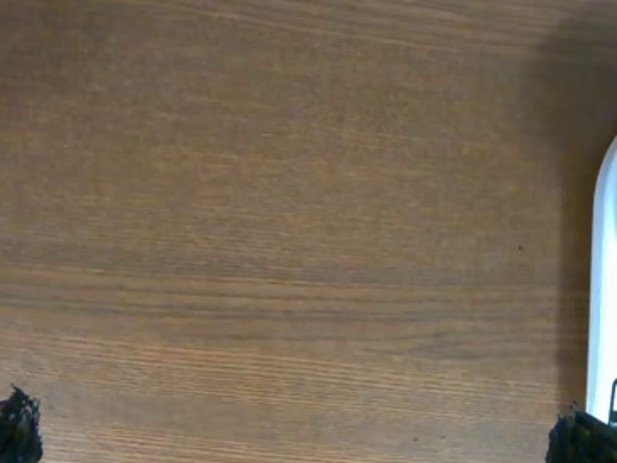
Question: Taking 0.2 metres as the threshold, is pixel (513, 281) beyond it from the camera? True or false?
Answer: True

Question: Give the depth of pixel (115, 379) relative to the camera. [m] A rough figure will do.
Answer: Around 0.28 metres

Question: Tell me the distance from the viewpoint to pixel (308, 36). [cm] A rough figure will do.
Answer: Around 31 centimetres

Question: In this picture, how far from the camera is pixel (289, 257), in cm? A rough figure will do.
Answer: Around 29 centimetres

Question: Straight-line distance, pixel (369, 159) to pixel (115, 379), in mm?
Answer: Around 175 millimetres

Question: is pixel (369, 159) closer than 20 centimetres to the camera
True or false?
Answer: False

